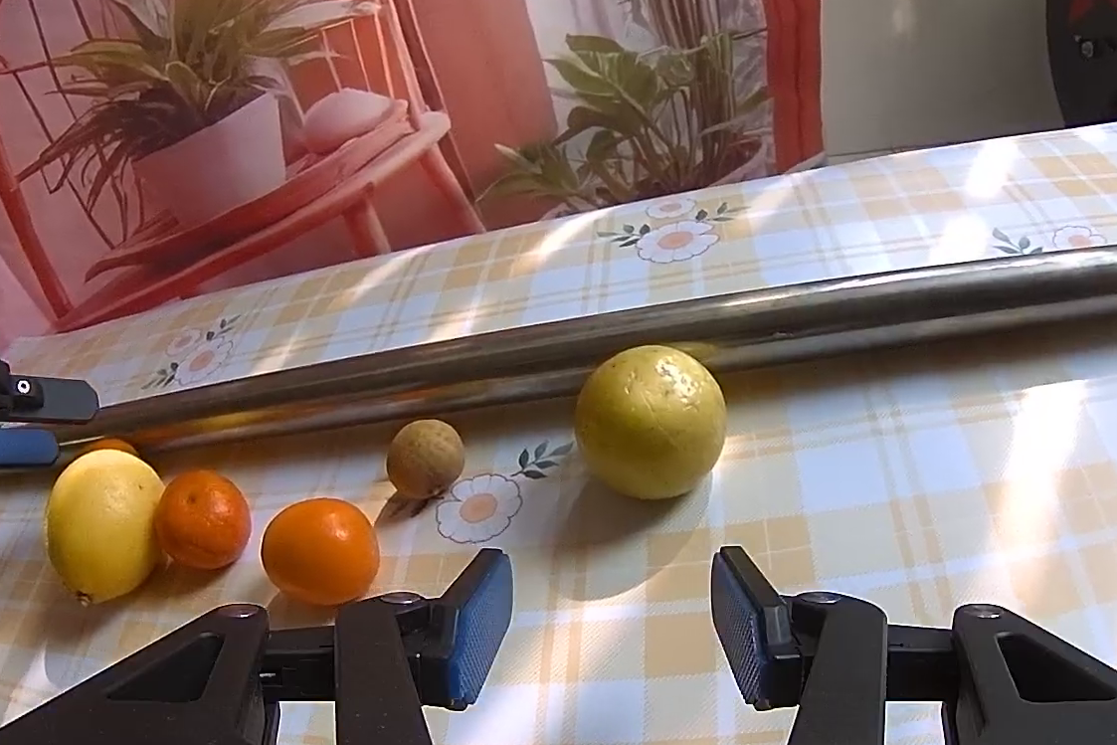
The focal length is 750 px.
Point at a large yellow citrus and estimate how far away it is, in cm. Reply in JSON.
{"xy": [653, 415], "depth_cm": 21.4}
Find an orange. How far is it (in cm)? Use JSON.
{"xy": [322, 554], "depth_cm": 21.6}
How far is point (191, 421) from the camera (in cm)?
29.4
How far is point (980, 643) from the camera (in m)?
0.077
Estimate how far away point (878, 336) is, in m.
0.246
